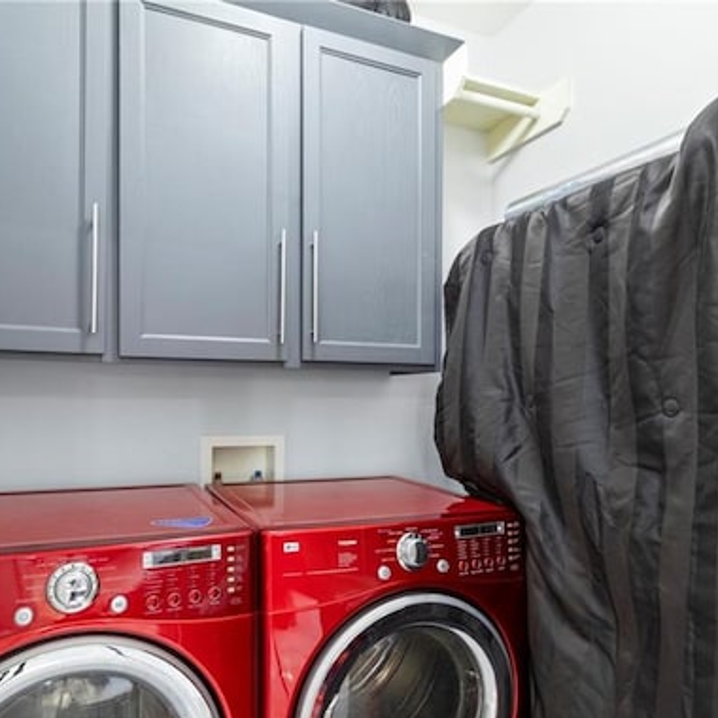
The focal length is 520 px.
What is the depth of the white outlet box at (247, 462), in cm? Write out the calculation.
Edge pixels: (200, 458), (283, 457)
Physical span ≈ 27.8 cm
Span in the image = √((283 - 200)² + (458 - 457)²) = 83 px
Distance = focal length × physical span / span in the image = 520 × 27.8 / 83 = 174.2 cm
